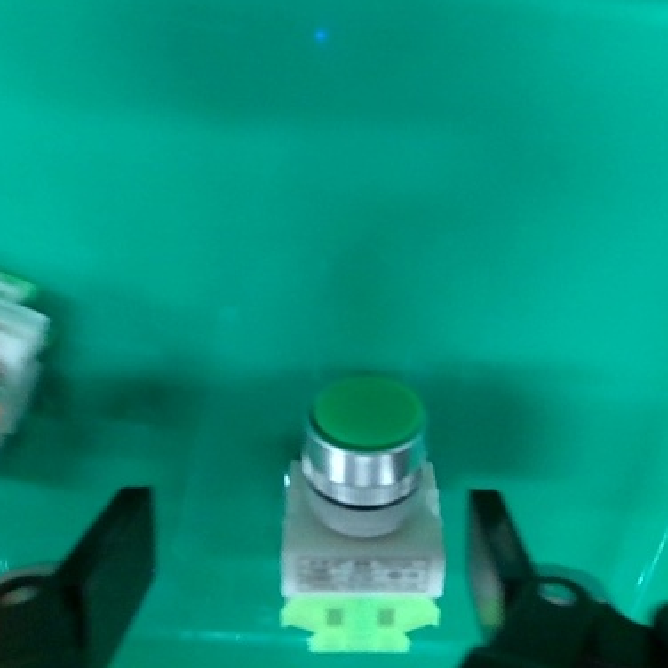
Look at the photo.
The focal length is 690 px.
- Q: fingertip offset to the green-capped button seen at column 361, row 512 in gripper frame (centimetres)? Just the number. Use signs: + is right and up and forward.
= [1, 1, -2]
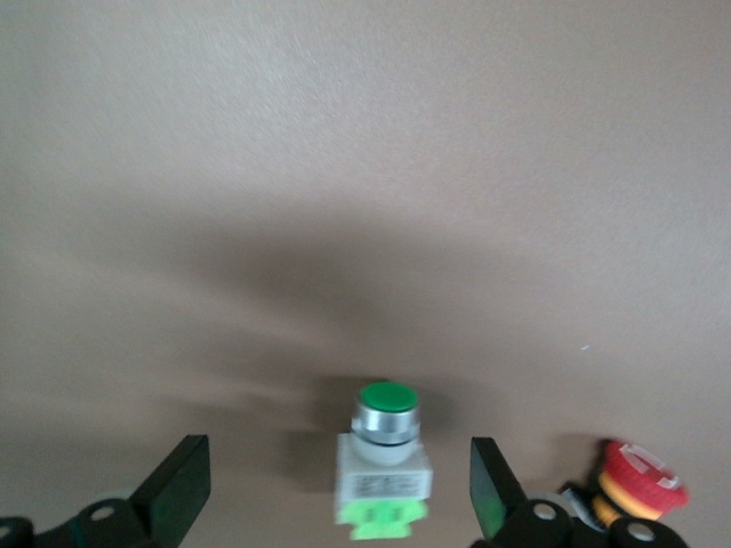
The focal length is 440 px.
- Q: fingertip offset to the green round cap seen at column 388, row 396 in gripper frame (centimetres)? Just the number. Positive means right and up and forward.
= [2, 1, 3]
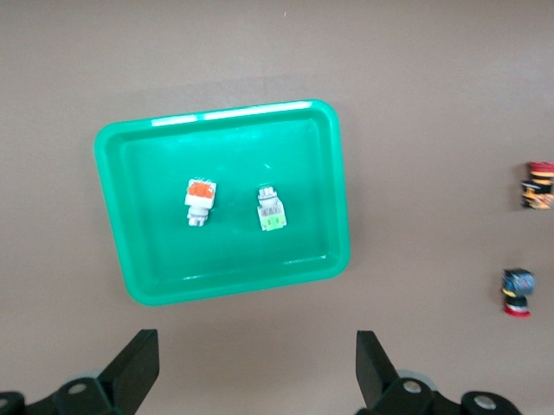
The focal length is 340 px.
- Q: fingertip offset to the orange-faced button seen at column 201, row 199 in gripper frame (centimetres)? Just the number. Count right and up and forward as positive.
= [-10, 5, 31]
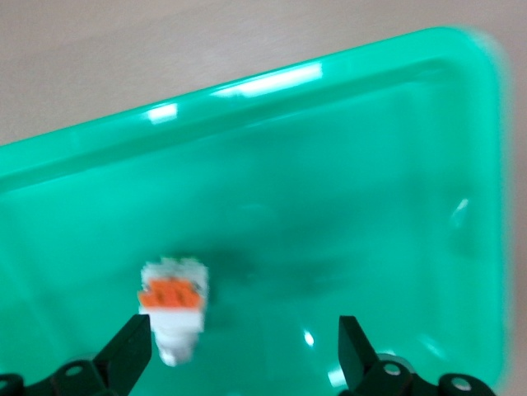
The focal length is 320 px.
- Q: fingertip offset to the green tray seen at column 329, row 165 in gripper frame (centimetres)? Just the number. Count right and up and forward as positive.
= [5, 8, 5]
